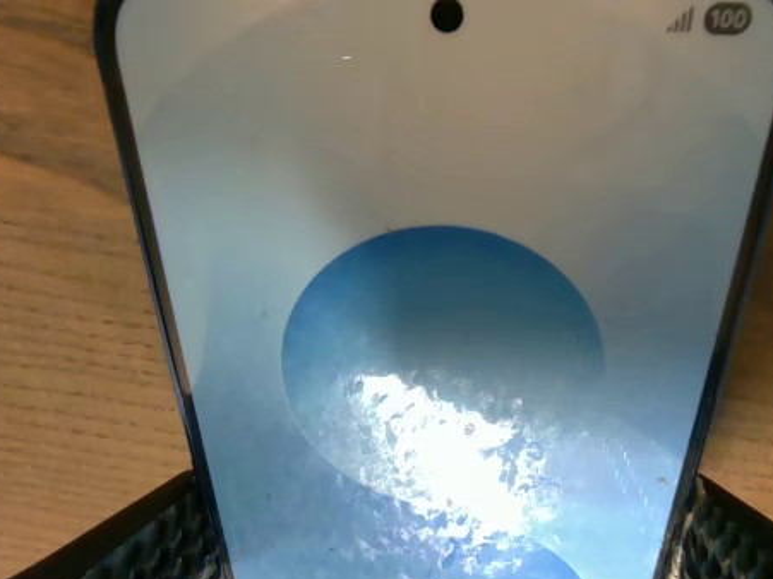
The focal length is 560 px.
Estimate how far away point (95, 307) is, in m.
0.090
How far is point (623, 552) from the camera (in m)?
0.090
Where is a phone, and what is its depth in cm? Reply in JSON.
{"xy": [451, 180], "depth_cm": 6.9}
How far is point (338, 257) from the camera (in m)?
0.073
